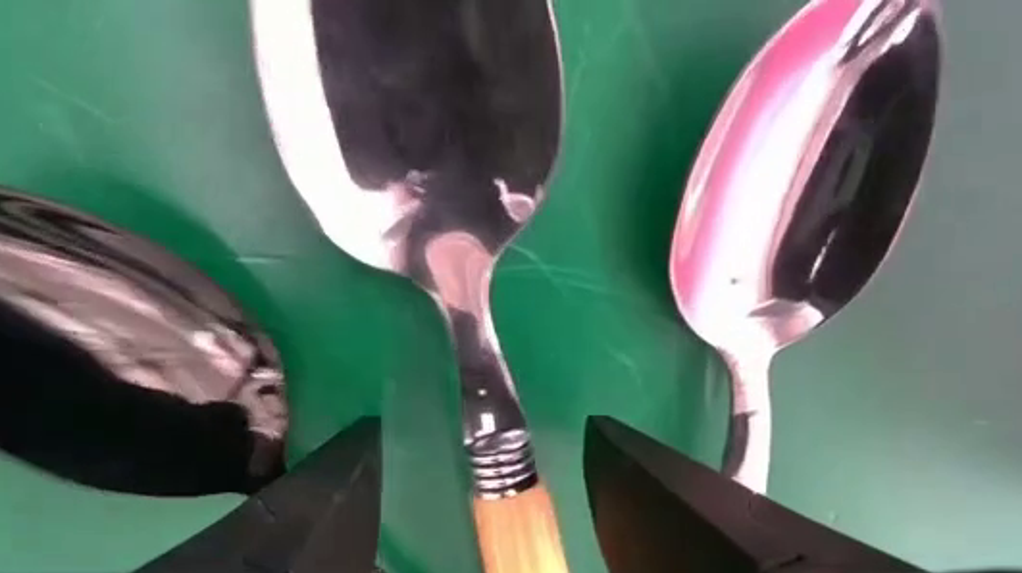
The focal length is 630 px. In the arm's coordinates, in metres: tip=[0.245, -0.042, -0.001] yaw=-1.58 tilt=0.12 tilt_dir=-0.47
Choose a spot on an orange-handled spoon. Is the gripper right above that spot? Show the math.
Orange-handled spoon: at (482, 366)
Spot straight below the gripper: (500, 449)
Gap right in the picture ≈ -0.004 m
Gap up in the picture ≈ 0.017 m
Picture right, in the arm's axes = (cos(yaw), sin(yaw)) = (cos(-1.58), sin(-1.58)) = (-0.009, -1.000)
Picture up, in the arm's axes = (-sin(yaw), cos(yaw)) = (1.000, -0.009)
Move = gap right × picture right + gap up × picture up = -0.004 × (-0.009, -1.000) + 0.017 × (1.000, -0.009) = (0.017, 0.004) m
Target = tip + move = (0.245, -0.042) + (0.017, 0.004) = (0.262, -0.038) m
Distance to move = √(0.017² + 0.004²) = 0.017 m
Lined up (within 0.02 m)? 0.017 < 0.02, so yes
